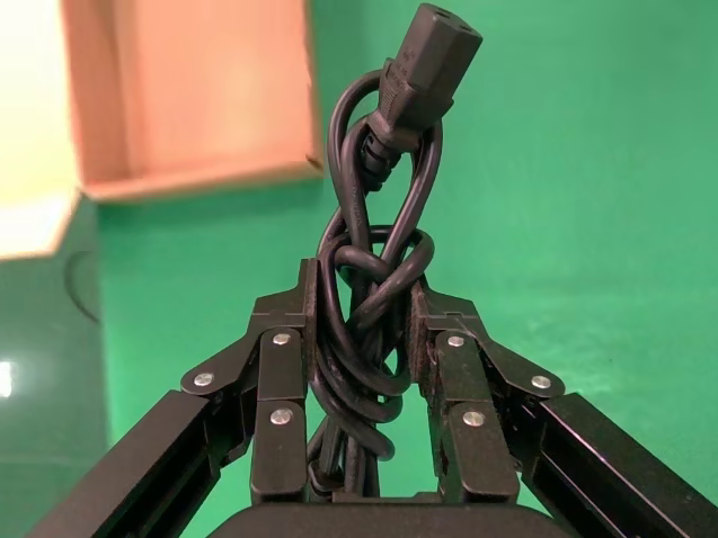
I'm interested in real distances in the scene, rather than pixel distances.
Say how far point column 585, row 214 is from point column 508, row 325. A rough figure will do. Spell it out.
Answer:
Ten centimetres
What's the distance to point column 658, row 157 from the camera position? A rough figure will do. Spell it out.
Answer:
Thirty-five centimetres
Using depth, how far is point column 658, row 157 from point column 248, row 242? A rough figure will do. Spell it out.
Answer:
Thirty centimetres
